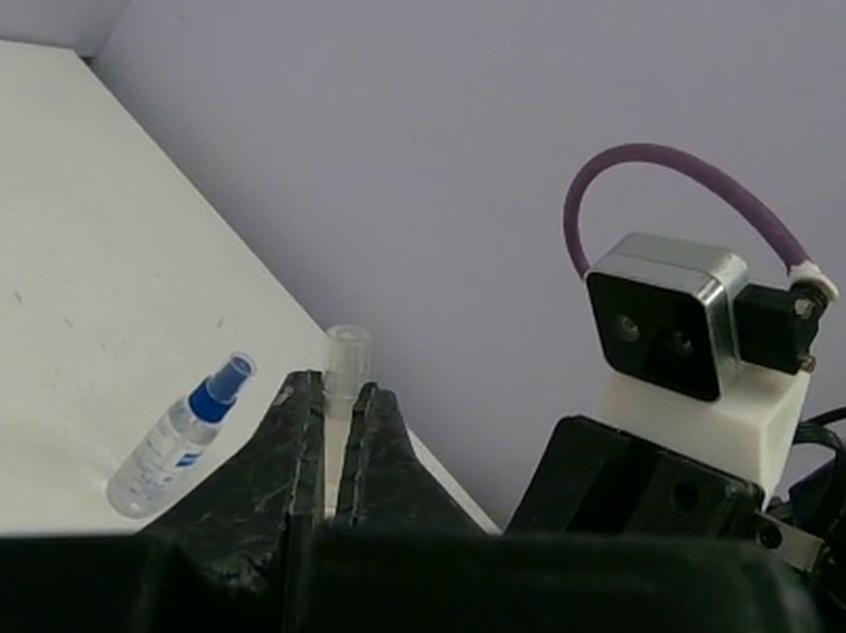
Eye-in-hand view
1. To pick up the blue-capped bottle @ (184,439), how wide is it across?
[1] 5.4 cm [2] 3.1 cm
2
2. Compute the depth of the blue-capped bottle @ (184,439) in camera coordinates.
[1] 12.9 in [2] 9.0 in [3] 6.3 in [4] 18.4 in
4
